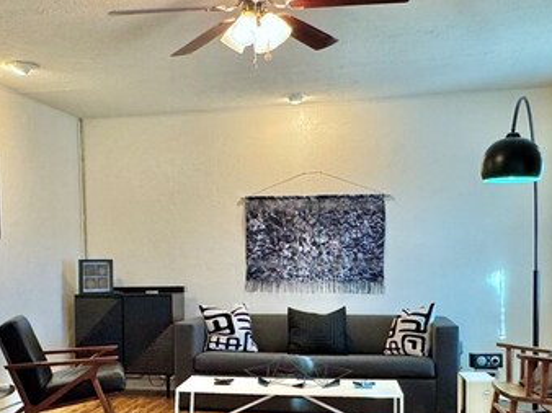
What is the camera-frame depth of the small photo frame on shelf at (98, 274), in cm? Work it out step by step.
Edges: (78, 276), (113, 276)
True span across the view ≈ 31.7 cm
Apparent span = 113 − 78 = 35 px
Focal length ≈ 700 px
Depth = focal length × true span ÷ apparent span = 700 × 31.7 ÷ 35 = 634.0 cm
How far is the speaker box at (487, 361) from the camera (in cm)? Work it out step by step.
Edges: (468, 361), (503, 361)
True span across the view ≈ 28.4 cm
Apparent span = 503 − 468 = 35 px
Depth = focal length × true span ÷ apparent span = 700 × 28.4 ÷ 35 = 568.0 cm
